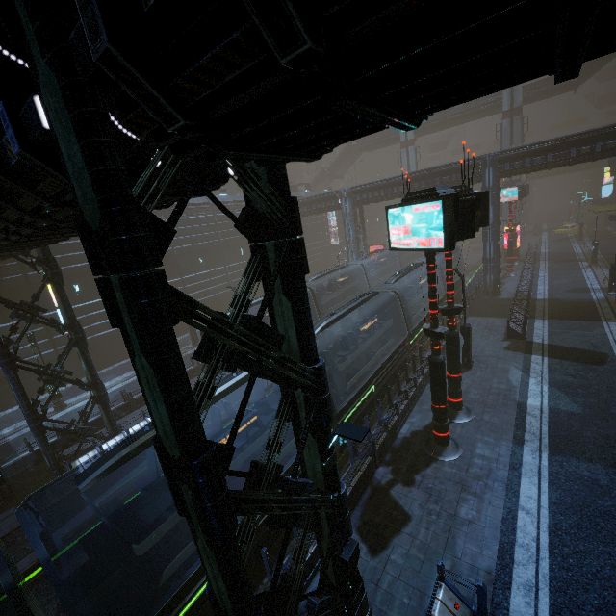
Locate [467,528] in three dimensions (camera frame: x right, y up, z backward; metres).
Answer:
(4.65, -6.45, -8.99)

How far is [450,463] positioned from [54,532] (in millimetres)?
15681

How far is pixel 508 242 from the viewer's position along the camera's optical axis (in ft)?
109

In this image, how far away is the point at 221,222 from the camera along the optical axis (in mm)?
36312

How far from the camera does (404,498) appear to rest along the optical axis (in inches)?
404

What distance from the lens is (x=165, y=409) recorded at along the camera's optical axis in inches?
149

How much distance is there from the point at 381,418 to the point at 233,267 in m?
28.9

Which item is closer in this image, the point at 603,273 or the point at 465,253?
the point at 603,273

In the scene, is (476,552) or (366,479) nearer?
(476,552)

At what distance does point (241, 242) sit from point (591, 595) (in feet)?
125

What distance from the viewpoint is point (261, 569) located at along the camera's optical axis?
387 inches

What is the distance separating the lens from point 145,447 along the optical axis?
7.17m

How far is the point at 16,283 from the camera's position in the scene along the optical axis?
22.3 metres

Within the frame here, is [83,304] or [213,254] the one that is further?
[213,254]

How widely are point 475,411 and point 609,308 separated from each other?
16.6 meters

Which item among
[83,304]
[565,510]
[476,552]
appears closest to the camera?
[476,552]

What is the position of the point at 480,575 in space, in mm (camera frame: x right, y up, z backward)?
(4404, -6809, -7852)

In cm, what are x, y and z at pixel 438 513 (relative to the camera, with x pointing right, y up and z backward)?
(406, -639, -958)

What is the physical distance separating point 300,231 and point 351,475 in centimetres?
931

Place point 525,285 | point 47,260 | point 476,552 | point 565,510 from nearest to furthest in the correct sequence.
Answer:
point 476,552, point 565,510, point 47,260, point 525,285

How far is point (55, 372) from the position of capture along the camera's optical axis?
13586mm

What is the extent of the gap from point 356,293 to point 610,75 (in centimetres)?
10616

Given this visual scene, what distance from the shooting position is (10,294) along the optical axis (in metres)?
22.2
